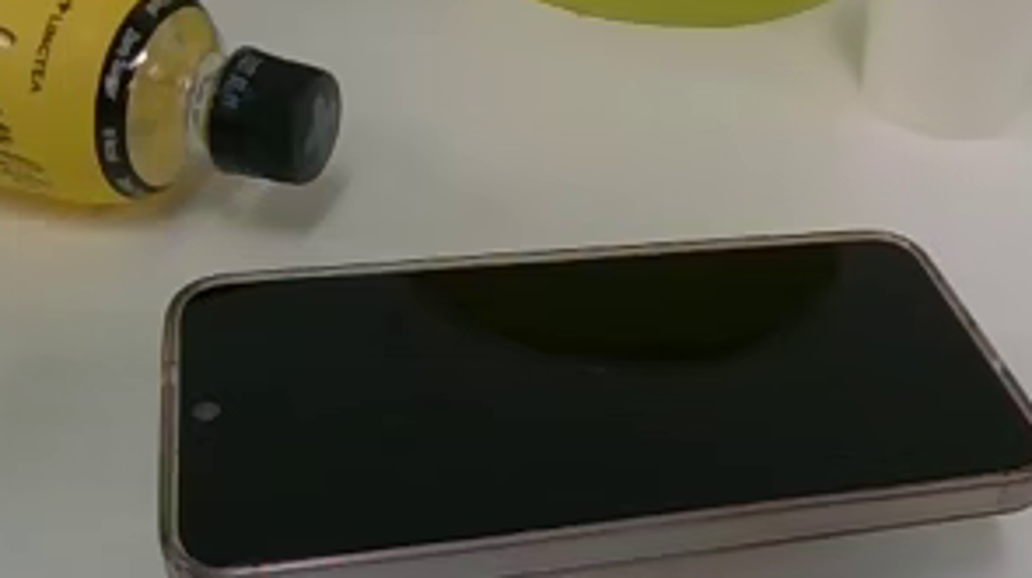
Q: Now find how far the black smartphone at pixel column 309, row 436 is from the dark cap at pixel column 260, row 117. [mm]
A: approx. 115 mm
Q: Any idea how wide the dark cap is, in mm?
A: approx. 30 mm
Q: Measure the black smartphone for me, longest side. [mm]
A: approx. 162 mm
Q: I'm trying to figure out if the black smartphone or the dark cap is closer to the camera. Which?
A: the black smartphone
